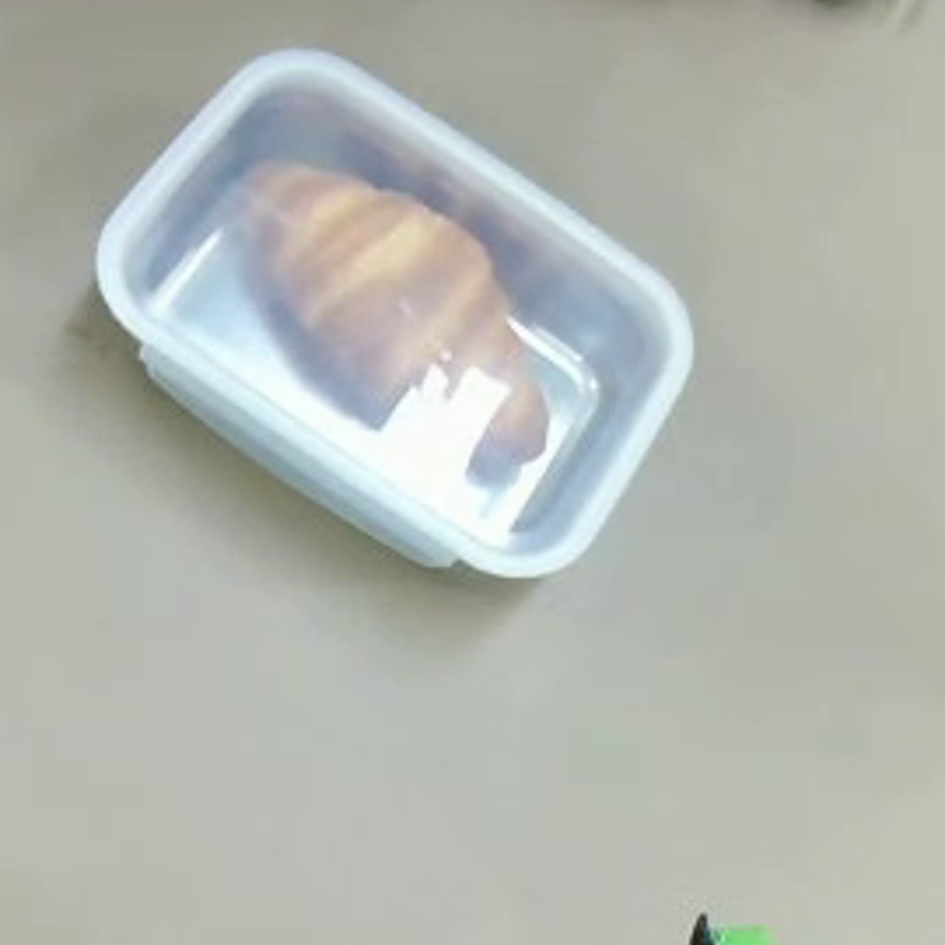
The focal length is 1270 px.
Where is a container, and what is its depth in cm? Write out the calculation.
Position in the image: (369, 306)
Edge pixels: (156, 162), (627, 476)
Size in pixels = √((627 − 156)² + (476 − 162)²) = 566 px
Actual size ≈ 19.5 cm
Depth = focal length × actual size ÷ size in pixels = 1270 × 19.5 ÷ 566 = 43.8 cm
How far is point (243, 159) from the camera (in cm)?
44.8
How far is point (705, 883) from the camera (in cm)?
45.8
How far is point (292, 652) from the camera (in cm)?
44.8
